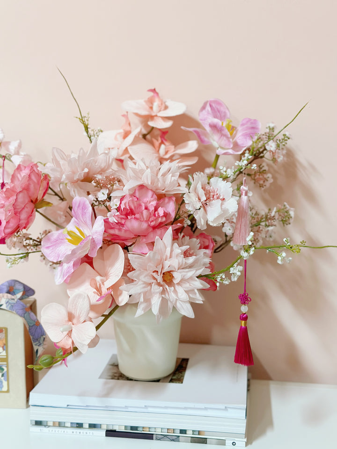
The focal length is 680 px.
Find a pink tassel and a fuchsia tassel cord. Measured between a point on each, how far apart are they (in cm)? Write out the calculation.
Pink tassel: pixel (242, 217), depth: about 86.0 cm
Fuchsia tassel cord: pixel (243, 331), depth: about 88.2 cm
Gap in the image plane: about 14.7 cm
Depth gap = 88.2 - 86.0 = 2.2 cm
Distance = sqrt(gap in the image plane^2 + depth gap^2) = sqrt(14.7^2 + 2.2^2) = 14.9 cm
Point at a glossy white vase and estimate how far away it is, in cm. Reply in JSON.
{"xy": [146, 343], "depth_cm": 89.5}
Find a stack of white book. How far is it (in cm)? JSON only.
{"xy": [145, 403], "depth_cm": 87.0}
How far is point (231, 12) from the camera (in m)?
0.958
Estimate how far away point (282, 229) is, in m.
0.999
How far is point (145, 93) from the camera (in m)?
0.995
